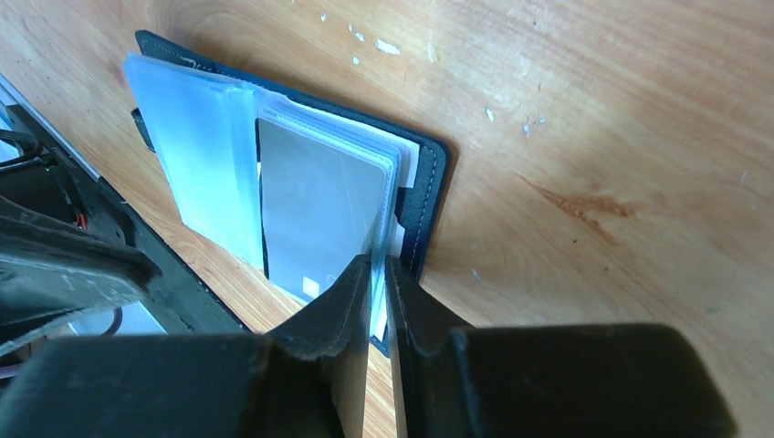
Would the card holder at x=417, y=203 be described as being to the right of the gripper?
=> yes
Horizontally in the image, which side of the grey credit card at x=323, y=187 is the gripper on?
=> right
